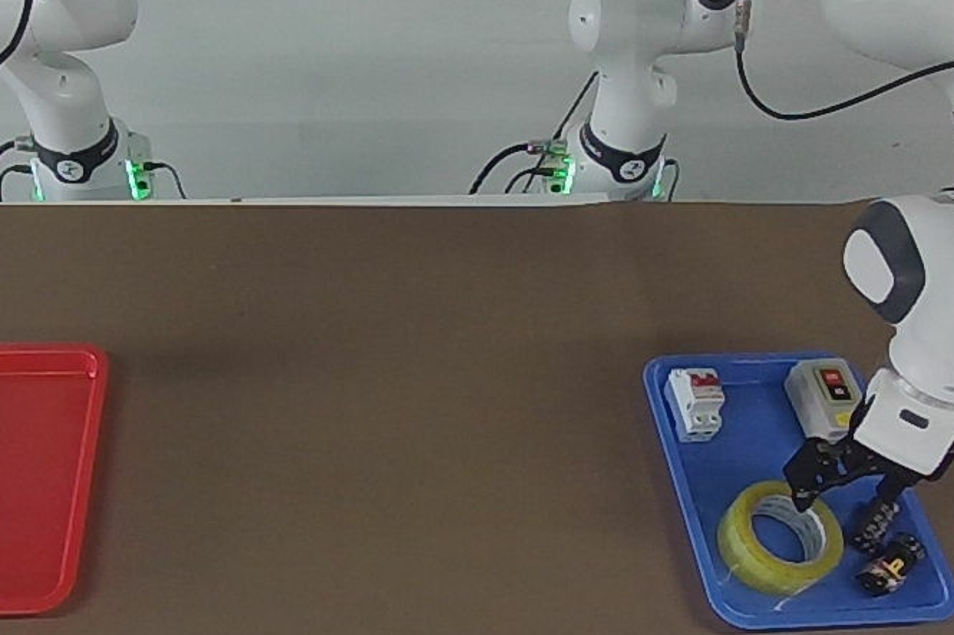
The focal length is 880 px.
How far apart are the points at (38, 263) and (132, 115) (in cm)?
78.8
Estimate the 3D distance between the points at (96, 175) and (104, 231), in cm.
14.1
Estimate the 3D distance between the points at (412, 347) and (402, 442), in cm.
14.0
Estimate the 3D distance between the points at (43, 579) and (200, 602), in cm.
16.5
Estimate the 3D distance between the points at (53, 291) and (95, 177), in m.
0.247
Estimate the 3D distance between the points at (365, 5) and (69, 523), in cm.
118.8
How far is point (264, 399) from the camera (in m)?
1.054
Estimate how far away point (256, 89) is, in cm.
182.0
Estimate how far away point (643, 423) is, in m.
1.037
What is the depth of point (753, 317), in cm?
113.6
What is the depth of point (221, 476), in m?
0.992
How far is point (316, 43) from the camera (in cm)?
174.0
